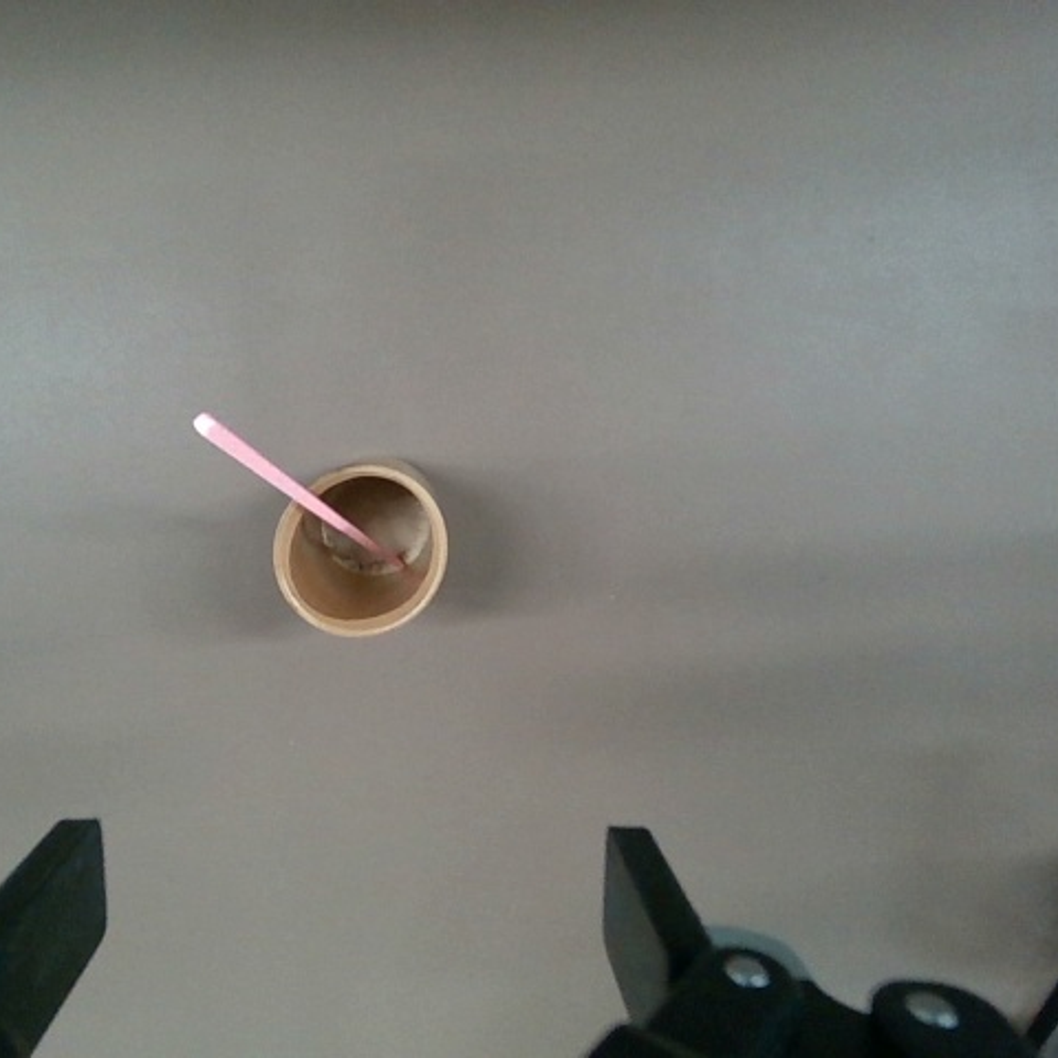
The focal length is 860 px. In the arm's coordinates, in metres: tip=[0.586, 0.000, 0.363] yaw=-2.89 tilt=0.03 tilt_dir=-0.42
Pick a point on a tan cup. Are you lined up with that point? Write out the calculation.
Tan cup: pixel (351, 594)
Where the gripper would land: (400, 607)
Gap right in the image ≈ -0.029 m
Gap up in the image ≈ -0.003 m
Image right, in the arm's axes = (cos(yaw), sin(yaw)) = (cos(-2.89), sin(-2.89)) = (-0.969, -0.249)
Image up, in the arm's axes = (-sin(yaw), cos(yaw)) = (0.249, -0.969)
Move = gap right × image right + gap up × image up = -0.029 × (-0.969, -0.249) + (-0.003) × (0.249, -0.969) = (0.027, 0.010) m
Goal = tip + move = (0.586, 0.000) + (0.027, 0.010) = (0.613, 0.010) m
Distance to move = √(0.027² + 0.010²) = 0.029 m
Lined up (within 0.02 m)? 0.029 ≥ 0.02, so no
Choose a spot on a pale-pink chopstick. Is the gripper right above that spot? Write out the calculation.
Pale-pink chopstick: pixel (351, 530)
Where the gripper would land: (400, 607)
Gap right in the image ≈ -0.025 m
Gap up in the image ≈ 0.034 m
Image right, in the arm's axes = (cos(yaw), sin(yaw)) = (cos(-2.89), sin(-2.89)) = (-0.969, -0.249)
Image up, in the arm's axes = (-sin(yaw), cos(yaw)) = (0.249, -0.969)
Move = gap right × image right + gap up × image up = -0.025 × (-0.969, -0.249) + 0.034 × (0.249, -0.969) = (0.033, -0.027) m
Goal = tip + move = (0.586, 0.000) + (0.033, -0.027) = (0.619, -0.027) m
Distance to move = √(0.033² + (-0.027)²) = 0.043 m
Lined up (within 0.02 m)? 0.043 ≥ 0.02, so no
